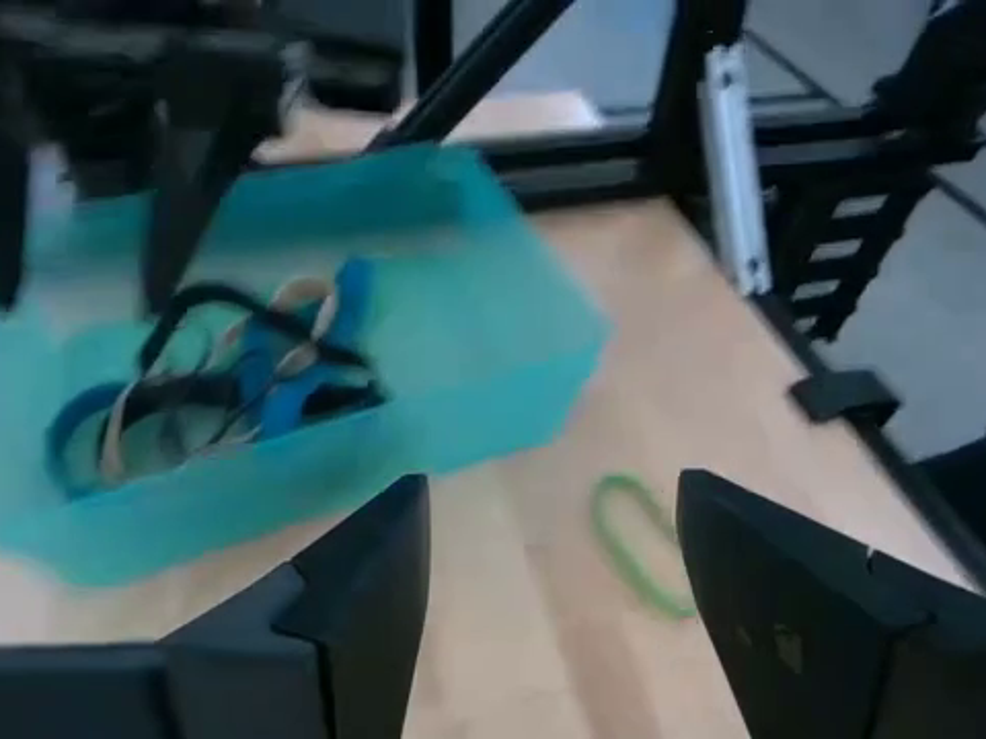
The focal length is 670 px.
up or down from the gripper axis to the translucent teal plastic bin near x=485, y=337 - Down
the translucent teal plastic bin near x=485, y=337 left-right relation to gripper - Left
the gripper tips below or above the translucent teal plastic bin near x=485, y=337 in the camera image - Below
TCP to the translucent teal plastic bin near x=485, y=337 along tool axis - 26.4 cm
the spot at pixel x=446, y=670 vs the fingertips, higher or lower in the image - Lower
